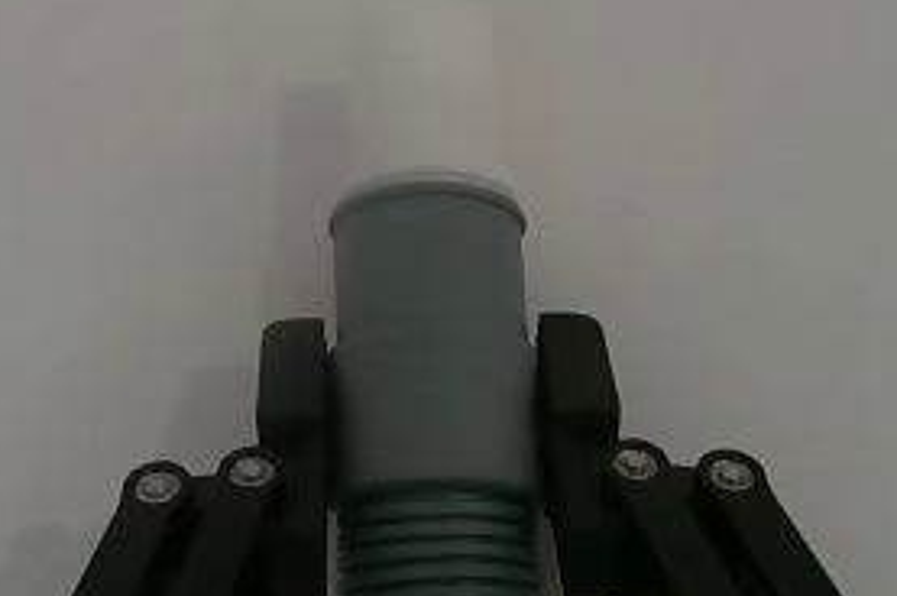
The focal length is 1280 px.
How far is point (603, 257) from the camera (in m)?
0.143
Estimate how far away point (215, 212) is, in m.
0.146
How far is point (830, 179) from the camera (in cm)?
14.7
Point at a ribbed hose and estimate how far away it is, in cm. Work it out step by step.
Location: (429, 558)
Opposite edges: (343, 563), (537, 556)
Size in pixels = sqrt((537 - 343)**2 + (563 - 556)**2) = 194 px
True size ~ 2.1 cm
Depth = focal length * true size / size in pixels = 1280 * 2.1 / 194 = 13.9 cm
